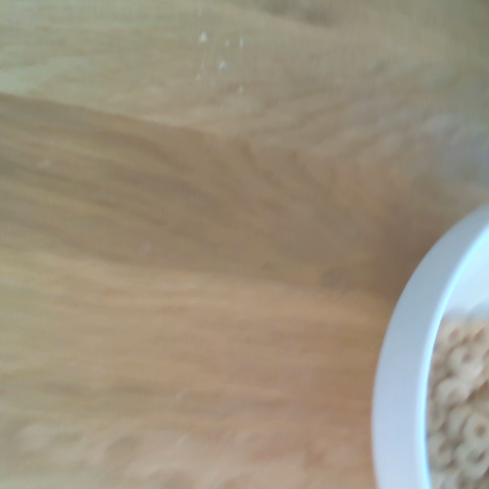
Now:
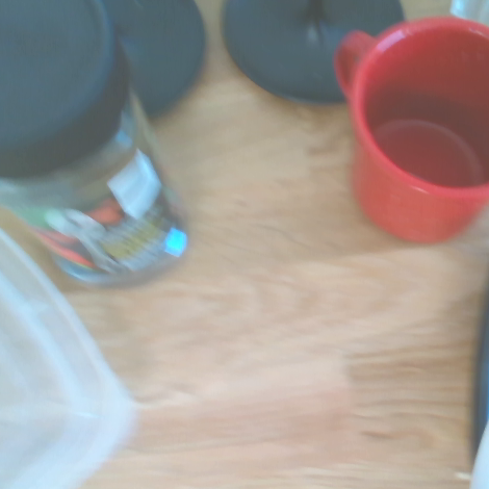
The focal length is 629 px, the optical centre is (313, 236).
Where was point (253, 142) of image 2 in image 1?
out of view
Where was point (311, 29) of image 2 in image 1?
out of view
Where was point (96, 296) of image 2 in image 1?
out of view
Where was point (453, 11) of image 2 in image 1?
out of view
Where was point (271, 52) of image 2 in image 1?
out of view
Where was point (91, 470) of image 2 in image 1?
out of view
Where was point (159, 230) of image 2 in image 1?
out of view
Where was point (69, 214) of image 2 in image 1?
out of view
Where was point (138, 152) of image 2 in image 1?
out of view
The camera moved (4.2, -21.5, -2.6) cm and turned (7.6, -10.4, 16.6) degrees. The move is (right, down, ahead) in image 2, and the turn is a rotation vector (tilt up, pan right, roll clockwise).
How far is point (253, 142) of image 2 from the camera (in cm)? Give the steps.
Match in image 1: out of view, so can't triangulate
Depth: about 34.6 cm
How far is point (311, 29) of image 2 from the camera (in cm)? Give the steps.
Match in image 1: out of view, so can't triangulate
Depth: about 35.9 cm
